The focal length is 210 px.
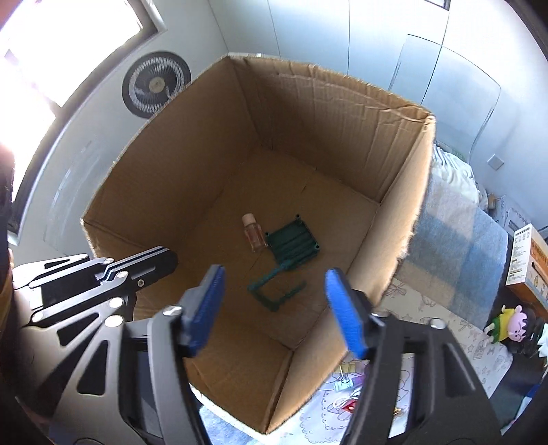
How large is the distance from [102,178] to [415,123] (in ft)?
3.229

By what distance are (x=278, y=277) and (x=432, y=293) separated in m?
0.271

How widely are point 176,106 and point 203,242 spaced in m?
0.230

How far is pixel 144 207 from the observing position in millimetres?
248

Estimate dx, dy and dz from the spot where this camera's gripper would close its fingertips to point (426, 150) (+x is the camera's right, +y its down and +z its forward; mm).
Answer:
(119, -89, 1)

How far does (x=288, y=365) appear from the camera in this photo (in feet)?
0.676

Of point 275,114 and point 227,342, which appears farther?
point 275,114

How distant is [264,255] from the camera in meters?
0.331

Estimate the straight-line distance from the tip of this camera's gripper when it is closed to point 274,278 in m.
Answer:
0.196

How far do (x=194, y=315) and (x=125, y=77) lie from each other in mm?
689

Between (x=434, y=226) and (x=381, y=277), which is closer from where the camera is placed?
(x=381, y=277)

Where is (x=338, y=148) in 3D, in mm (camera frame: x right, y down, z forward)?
(94, -100, 294)

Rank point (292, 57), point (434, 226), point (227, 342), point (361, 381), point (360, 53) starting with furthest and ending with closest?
point (292, 57), point (360, 53), point (434, 226), point (361, 381), point (227, 342)

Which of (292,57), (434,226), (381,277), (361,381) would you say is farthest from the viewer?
(292,57)

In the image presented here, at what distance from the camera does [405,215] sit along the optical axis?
0.131 metres

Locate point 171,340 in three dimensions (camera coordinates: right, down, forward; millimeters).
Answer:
(-36, 44, 58)

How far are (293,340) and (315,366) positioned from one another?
17.9cm

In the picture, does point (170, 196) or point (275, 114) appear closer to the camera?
point (170, 196)

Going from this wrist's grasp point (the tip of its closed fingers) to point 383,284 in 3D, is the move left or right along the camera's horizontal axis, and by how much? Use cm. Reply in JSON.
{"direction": "right", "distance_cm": 6.0}

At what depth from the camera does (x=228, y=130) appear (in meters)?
0.317

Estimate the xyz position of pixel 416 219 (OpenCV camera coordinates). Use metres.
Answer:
(0.085, 0.002, 0.107)

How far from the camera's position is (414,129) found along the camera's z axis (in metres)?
0.173

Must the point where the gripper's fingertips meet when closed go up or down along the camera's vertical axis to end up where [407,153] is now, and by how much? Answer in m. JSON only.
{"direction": "up", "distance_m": 0.112}

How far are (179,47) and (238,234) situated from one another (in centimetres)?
123.4

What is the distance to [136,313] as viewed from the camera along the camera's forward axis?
0.427 feet

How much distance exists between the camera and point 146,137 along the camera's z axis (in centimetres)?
20.4

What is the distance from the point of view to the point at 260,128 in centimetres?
36.3
